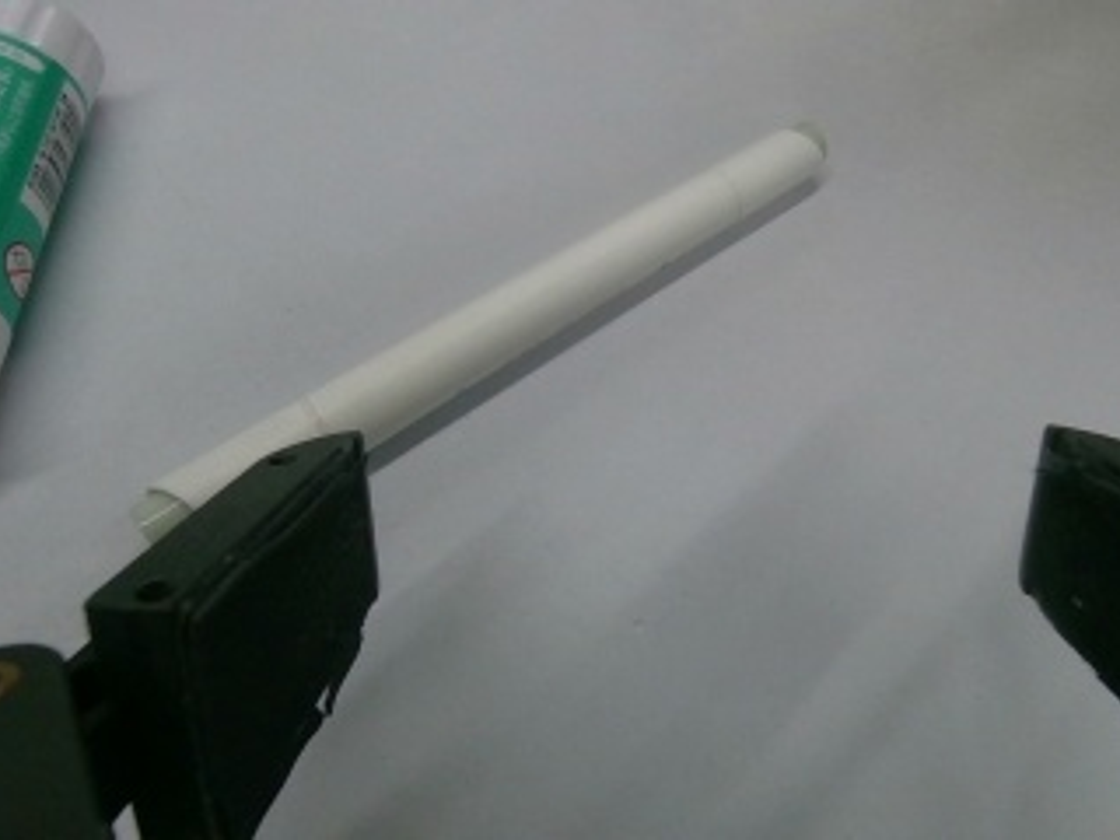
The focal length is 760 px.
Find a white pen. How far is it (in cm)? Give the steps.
Pixel: (544, 306)
Opposite edges: (466, 305), (500, 366)
Size in pixels = √((500 - 466)² + (366 - 305)²) = 70 px
Actual size ≈ 1.2 cm
Depth = focal length × actual size / size in pixels = 760 × 1.2 / 70 = 13.0 cm
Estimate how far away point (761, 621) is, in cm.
12.0
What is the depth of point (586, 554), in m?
0.124
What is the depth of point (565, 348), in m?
0.143
